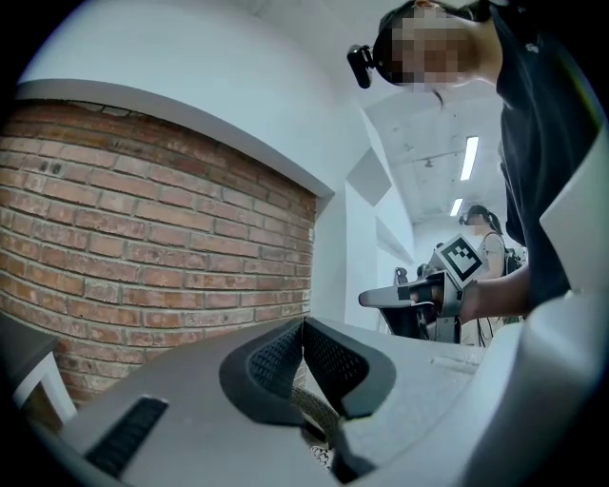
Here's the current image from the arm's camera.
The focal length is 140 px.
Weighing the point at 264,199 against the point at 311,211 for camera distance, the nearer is the point at 264,199.
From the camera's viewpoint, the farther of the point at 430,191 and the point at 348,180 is the point at 430,191.
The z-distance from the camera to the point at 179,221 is 0.35 m.
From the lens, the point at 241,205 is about 0.50 m away.
